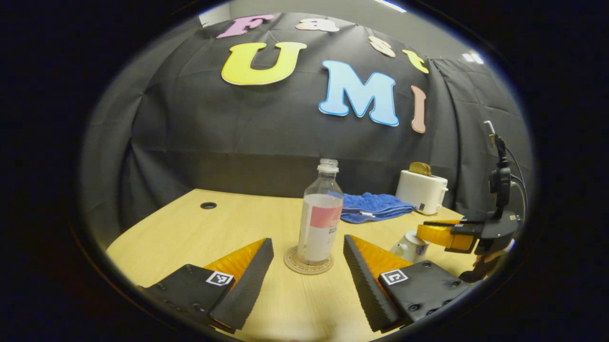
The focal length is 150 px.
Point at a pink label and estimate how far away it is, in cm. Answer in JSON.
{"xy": [324, 215], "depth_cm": 19.8}
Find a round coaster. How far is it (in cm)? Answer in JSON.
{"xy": [303, 269], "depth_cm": 21.6}
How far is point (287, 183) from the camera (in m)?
0.564
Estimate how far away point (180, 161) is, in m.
0.478
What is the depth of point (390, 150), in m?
0.604
